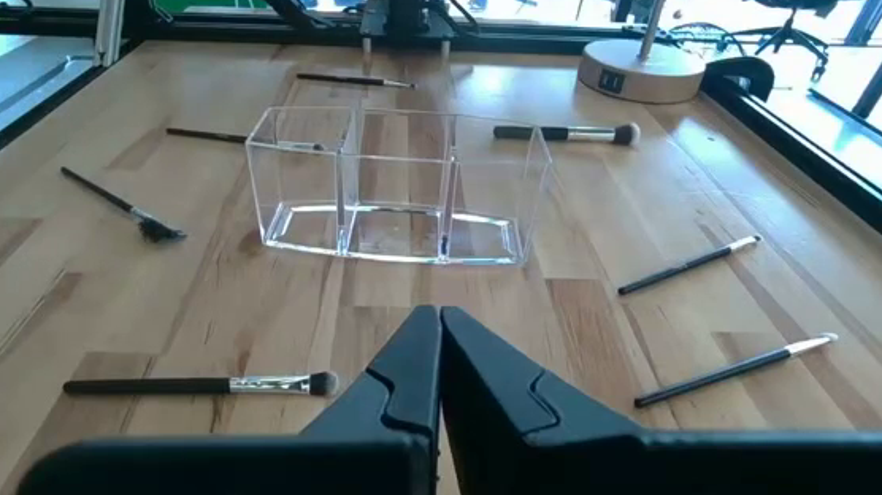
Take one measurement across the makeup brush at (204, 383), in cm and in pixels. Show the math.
True size ≈ 13.9 cm
Opposite edges: (65, 383), (338, 383)
Size in the image = 338 - 65 = 273 px
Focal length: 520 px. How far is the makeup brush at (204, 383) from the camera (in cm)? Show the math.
Depth = focal length · true size / size in the image = 520 · 13.9 / 273 = 26.5 cm
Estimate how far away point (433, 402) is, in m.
0.067
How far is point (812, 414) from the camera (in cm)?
26.1
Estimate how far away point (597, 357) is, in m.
0.287
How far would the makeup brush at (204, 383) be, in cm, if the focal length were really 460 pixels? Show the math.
Depth = focal length · true size / size in the image = 460 · 13.9 / 273 = 23.4 cm
